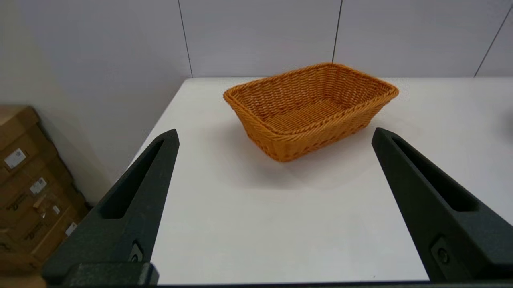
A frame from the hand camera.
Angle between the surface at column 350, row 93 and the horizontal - 77 deg
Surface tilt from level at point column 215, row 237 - 0 deg
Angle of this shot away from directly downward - 51 deg
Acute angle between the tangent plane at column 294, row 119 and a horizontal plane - 0 deg
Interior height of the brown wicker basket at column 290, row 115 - 8.1 cm
